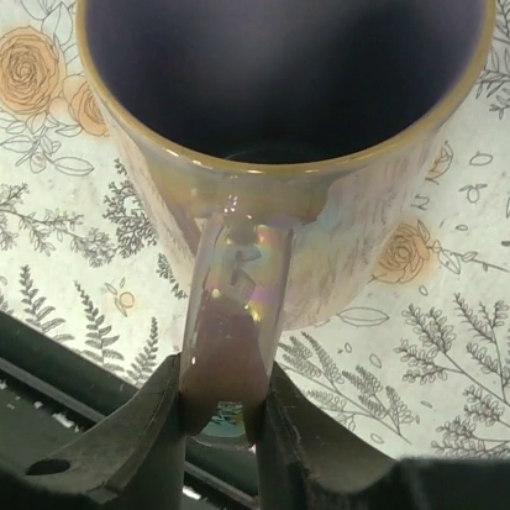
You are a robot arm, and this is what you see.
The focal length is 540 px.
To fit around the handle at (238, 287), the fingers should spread 1.8cm.
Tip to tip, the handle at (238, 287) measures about 5.1cm.
